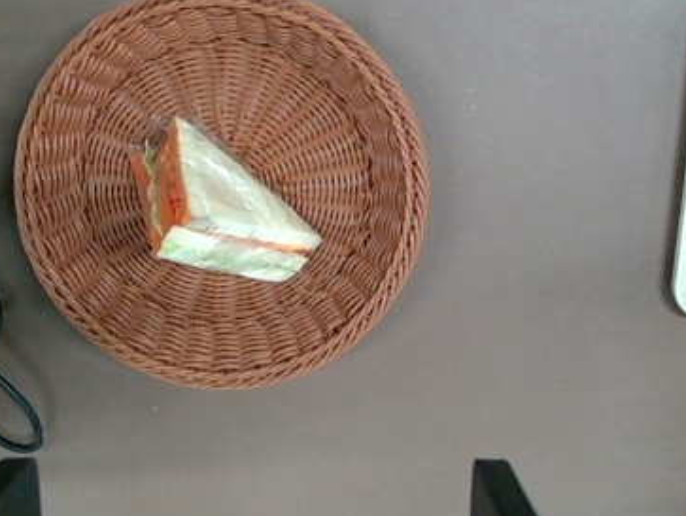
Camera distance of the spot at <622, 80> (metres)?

The spot at <622, 80> lies at roughly 0.58 m from the camera.

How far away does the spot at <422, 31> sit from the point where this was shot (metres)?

The spot at <422, 31> appears at a camera distance of 0.55 m.

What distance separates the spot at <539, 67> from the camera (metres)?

The z-distance from the camera to the spot at <539, 67> is 0.57 m.

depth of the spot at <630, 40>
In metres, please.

Seen from the camera, the spot at <630, 40> lies at a depth of 0.57 m.

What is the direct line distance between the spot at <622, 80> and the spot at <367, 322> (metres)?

The spot at <367, 322> lies at a distance from the spot at <622, 80> of about 0.28 m.

